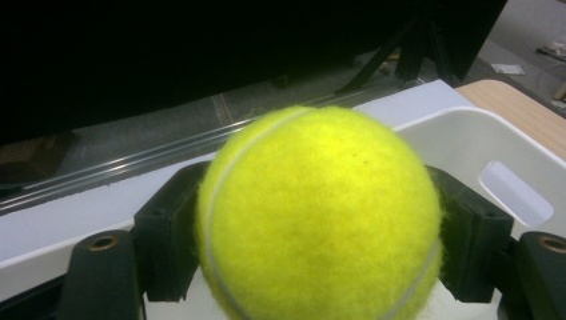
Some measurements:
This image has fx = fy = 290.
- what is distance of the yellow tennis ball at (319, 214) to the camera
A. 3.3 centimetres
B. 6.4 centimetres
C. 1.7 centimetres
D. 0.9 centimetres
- B
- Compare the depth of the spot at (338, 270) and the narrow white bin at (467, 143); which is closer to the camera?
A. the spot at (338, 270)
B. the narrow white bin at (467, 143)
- A
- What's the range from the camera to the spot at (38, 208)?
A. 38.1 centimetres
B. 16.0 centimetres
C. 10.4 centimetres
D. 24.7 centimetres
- D
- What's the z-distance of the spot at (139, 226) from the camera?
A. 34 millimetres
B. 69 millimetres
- B
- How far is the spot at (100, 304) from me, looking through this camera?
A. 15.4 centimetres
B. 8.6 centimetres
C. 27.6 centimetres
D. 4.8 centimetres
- D
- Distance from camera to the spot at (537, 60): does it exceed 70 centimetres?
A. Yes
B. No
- A
